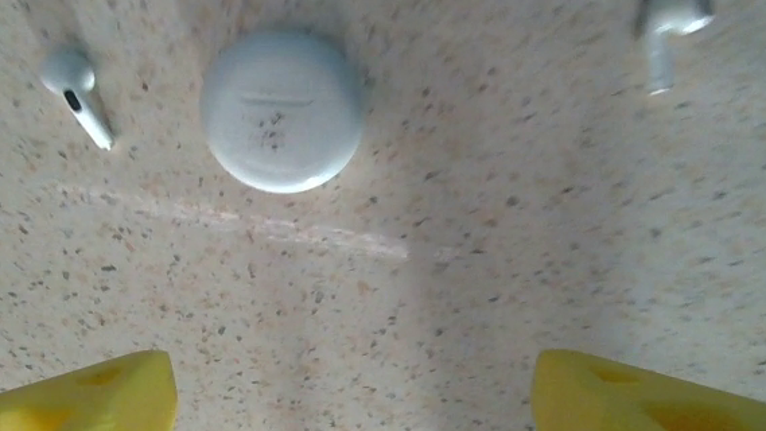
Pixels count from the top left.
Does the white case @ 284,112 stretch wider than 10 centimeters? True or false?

False.

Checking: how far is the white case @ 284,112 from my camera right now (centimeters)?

15.4 centimeters.

